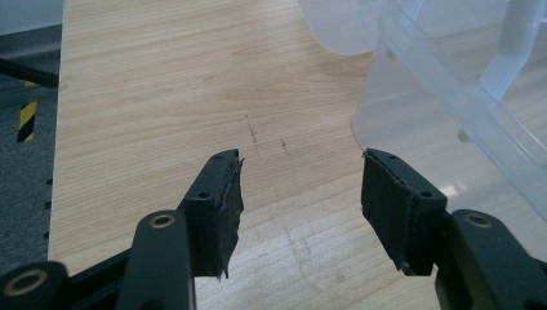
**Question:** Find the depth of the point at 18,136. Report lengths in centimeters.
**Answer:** Looks like 95.2 centimeters.

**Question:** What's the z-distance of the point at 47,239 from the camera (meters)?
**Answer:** Looks like 0.774 meters.

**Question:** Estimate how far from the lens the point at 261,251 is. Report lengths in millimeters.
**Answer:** About 177 millimeters.

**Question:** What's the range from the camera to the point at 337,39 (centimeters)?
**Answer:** Somewhere near 27.8 centimeters.

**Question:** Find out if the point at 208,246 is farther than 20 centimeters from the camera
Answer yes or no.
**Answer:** No.

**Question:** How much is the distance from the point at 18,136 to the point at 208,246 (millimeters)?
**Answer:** I get 1231 millimeters.

